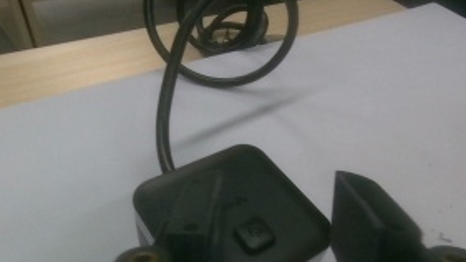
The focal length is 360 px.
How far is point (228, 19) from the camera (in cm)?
39.9
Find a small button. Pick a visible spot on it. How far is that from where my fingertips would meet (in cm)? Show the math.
Where the fingertips would meet: at (274, 203), depth ≈ 11.4 cm
Small button: at (252, 234), depth ≈ 12.5 cm
Forward = object depth - fingertip depth = 12.5 - 11.4 = 1.1 cm
Right of the fingertips ≈ -0.6 cm
Down from the fingertips ≈ 1.2 cm
Distance = √(forward² + right² + down²) = √(1.1² + (-0.6)² + 1.2²) = 1.7 cm
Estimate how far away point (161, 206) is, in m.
0.128
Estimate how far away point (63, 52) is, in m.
0.316
